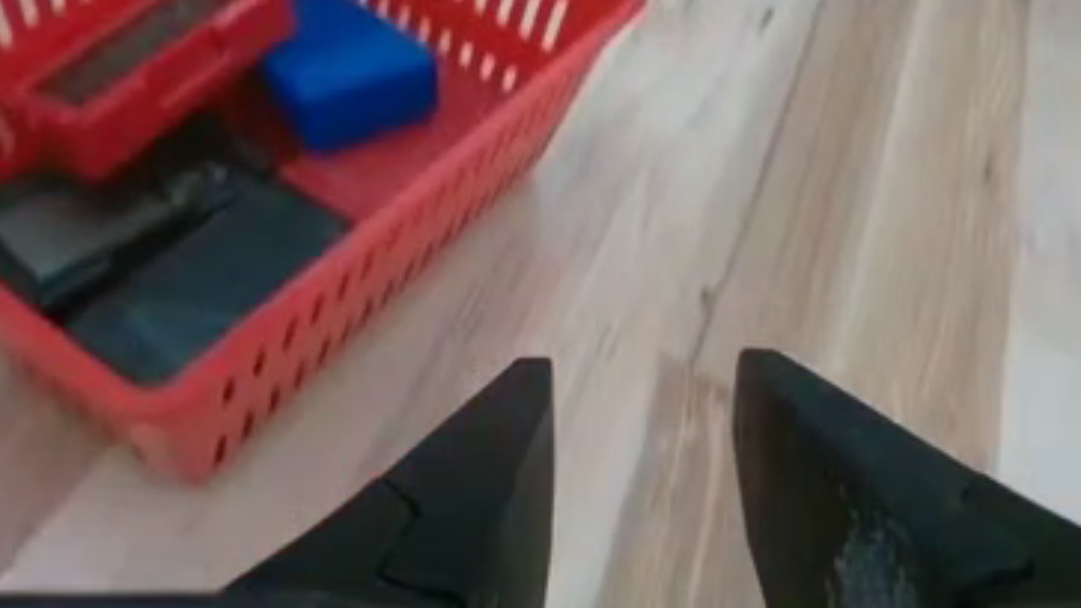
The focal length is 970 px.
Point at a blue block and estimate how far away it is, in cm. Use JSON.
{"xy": [352, 73], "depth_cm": 22.3}
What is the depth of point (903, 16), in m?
0.361
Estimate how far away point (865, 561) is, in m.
0.072
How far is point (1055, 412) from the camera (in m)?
0.247
